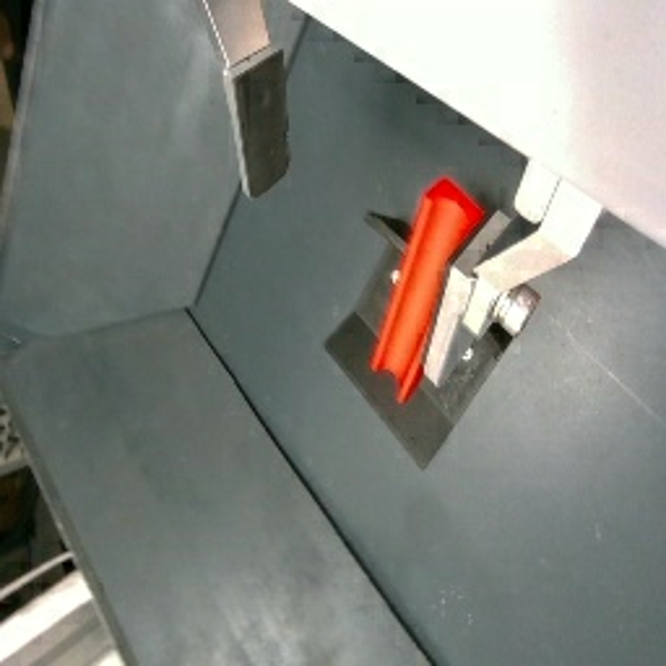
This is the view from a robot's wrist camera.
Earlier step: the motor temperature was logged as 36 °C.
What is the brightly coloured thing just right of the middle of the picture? It is a red-orange, trough-shaped piece, like a half-open tube.
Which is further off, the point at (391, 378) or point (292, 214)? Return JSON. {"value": "point (292, 214)"}
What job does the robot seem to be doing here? Handling or placing a part
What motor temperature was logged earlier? The motor temperature was logged as 36 °C.
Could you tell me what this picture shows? A close view of grey panels with a red-orange trough-shaped piece sitting beside metal brackets on a dark plate, with a pale surface at the upper right.
